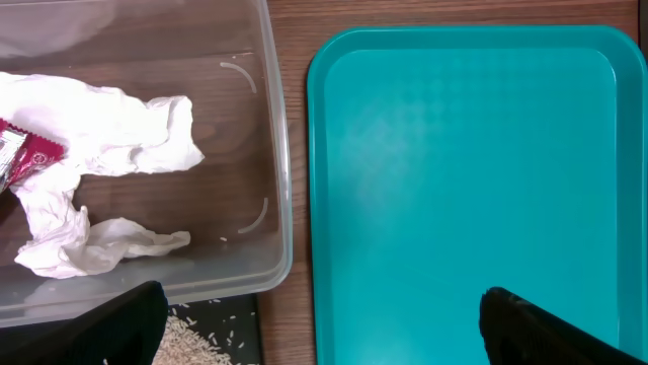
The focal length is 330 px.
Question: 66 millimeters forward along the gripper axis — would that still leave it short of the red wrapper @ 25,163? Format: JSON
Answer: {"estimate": true}

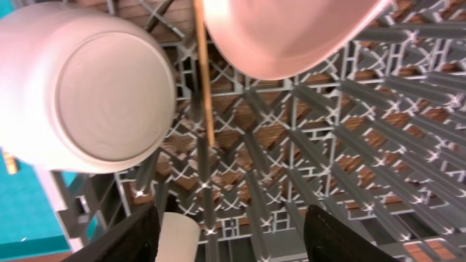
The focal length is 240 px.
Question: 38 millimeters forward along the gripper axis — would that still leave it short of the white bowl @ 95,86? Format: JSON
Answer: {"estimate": true}

